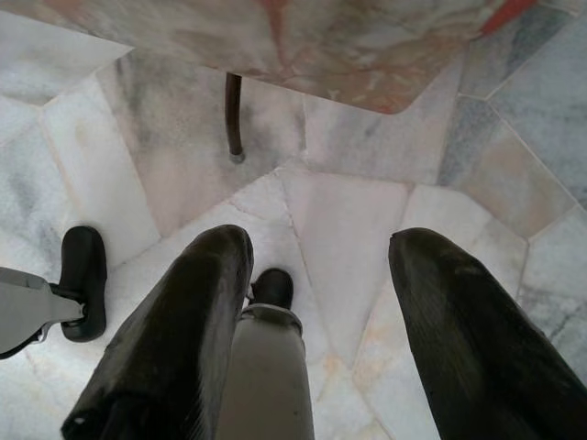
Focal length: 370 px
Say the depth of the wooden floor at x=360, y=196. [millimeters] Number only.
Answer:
No wooden floor in view
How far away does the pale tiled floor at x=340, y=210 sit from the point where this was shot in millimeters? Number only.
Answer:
654
